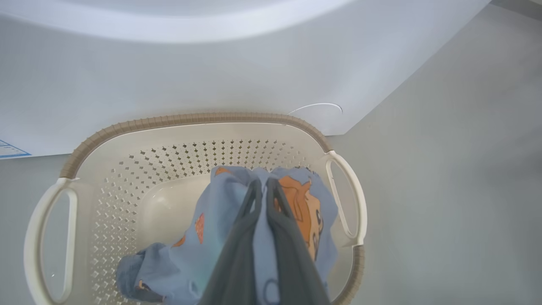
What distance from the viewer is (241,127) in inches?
10.29

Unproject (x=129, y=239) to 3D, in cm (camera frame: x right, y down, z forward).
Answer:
(-18.8, 12.3, 27.4)

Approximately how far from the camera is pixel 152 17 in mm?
153

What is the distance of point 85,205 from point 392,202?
459 millimetres

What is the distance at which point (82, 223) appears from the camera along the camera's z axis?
0.666 feet

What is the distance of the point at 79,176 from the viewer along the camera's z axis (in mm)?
201

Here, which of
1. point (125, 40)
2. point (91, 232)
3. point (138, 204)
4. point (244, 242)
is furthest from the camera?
point (138, 204)

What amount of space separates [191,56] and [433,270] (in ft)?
1.596

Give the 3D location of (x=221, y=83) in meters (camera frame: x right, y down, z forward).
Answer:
(-0.050, -0.067, 0.216)

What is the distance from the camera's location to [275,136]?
0.916 feet

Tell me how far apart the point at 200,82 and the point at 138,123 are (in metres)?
0.082

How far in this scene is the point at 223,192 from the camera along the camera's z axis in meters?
0.106

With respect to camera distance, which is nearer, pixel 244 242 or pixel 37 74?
pixel 244 242

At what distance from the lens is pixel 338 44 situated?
0.198m

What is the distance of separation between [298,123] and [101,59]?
202 millimetres

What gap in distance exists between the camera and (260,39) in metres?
0.176

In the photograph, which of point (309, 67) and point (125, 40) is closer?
point (125, 40)
